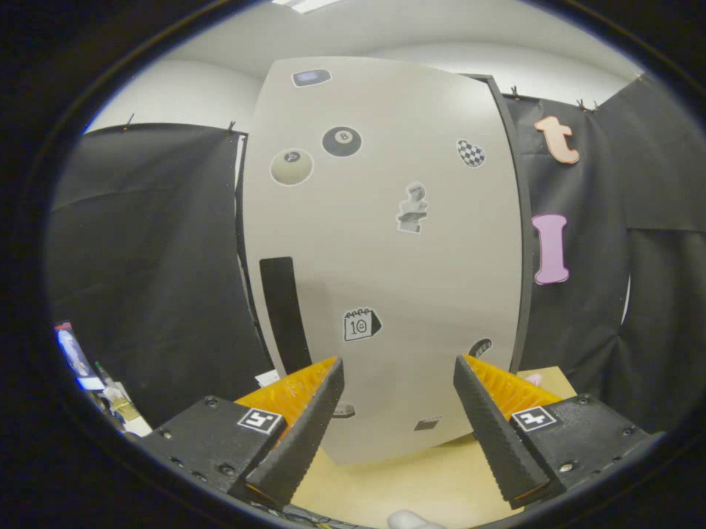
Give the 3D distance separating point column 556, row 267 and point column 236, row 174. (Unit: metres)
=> 1.440 metres.
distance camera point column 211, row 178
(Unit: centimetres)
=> 83.6 centimetres.
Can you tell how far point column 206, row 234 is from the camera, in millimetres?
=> 839 millimetres.
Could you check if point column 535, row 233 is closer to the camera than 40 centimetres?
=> No.
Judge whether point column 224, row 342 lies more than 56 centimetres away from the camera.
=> Yes.
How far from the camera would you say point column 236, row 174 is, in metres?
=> 0.935 metres.
